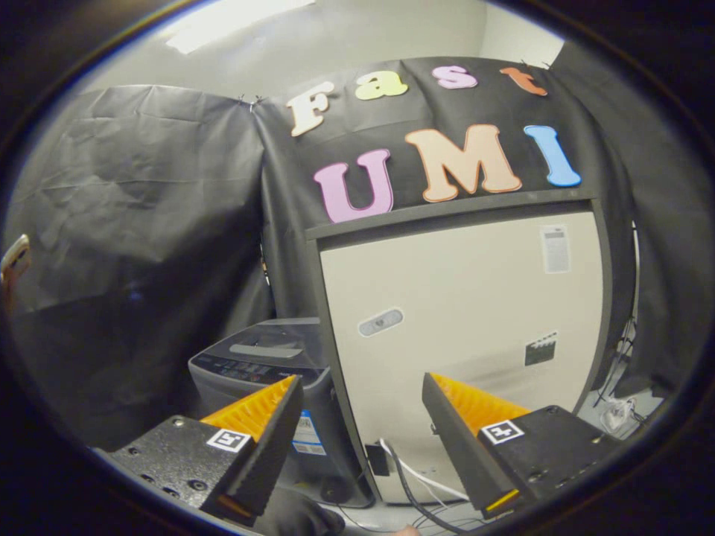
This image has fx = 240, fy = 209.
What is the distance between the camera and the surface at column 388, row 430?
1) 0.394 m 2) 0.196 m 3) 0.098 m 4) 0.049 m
2) 0.196 m
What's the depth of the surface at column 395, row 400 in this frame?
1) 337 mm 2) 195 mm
2) 195 mm
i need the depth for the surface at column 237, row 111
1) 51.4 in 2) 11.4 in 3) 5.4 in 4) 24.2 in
4) 24.2 in
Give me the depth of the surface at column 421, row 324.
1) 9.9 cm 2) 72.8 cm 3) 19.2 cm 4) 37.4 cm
3) 19.2 cm
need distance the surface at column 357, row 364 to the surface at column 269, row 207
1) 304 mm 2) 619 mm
2) 619 mm
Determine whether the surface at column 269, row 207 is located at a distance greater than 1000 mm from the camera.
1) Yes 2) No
2) No
